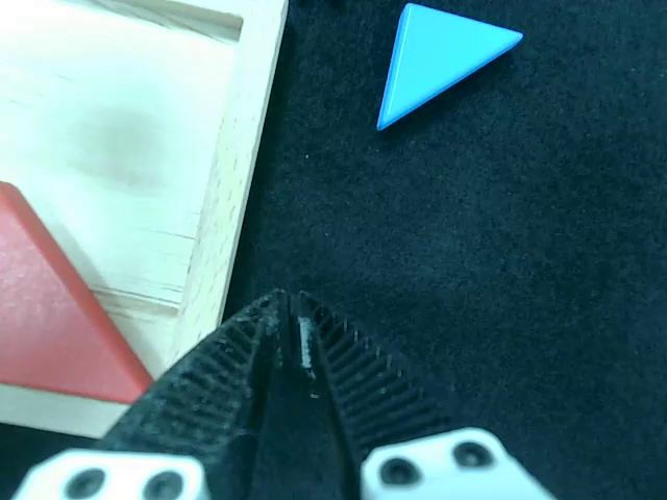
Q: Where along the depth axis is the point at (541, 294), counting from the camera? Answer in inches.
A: The camera is 5.6 in from the point at (541, 294).
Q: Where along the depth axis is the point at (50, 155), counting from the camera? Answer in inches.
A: The camera is 5.2 in from the point at (50, 155).
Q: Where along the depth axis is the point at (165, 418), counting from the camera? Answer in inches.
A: The camera is 3.4 in from the point at (165, 418).
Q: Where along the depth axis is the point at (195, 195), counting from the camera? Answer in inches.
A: The camera is 5.3 in from the point at (195, 195).
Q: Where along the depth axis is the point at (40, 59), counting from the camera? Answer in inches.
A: The camera is 5.1 in from the point at (40, 59).
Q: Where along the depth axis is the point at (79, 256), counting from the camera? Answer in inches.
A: The camera is 5.3 in from the point at (79, 256).
